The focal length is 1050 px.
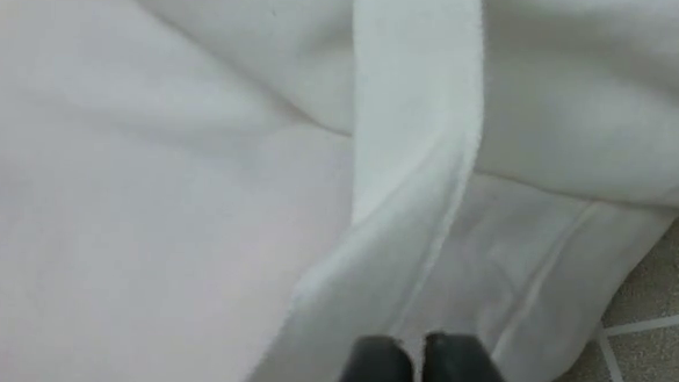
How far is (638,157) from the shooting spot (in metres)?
0.233

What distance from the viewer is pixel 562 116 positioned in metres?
0.225

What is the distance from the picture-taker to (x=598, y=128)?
228 millimetres

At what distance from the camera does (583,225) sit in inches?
9.68
